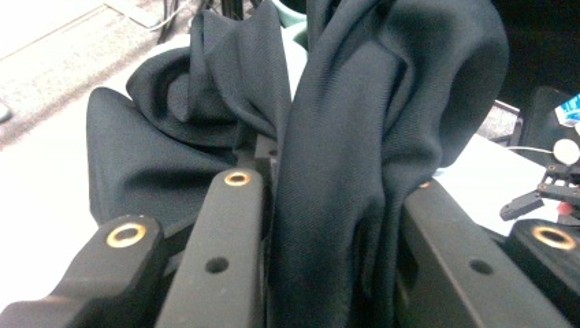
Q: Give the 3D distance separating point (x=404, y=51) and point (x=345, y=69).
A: About 1.8cm apart.
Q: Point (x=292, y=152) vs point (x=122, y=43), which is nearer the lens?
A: I'd say point (x=292, y=152).
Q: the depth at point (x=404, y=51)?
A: It's about 8.2cm away.
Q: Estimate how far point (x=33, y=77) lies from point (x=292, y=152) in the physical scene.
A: It's about 171.7cm.
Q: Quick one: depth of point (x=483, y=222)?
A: Approximately 37.9cm.
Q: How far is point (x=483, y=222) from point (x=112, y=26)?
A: They're about 183.0cm apart.
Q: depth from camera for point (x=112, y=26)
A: The depth is 153.7cm.
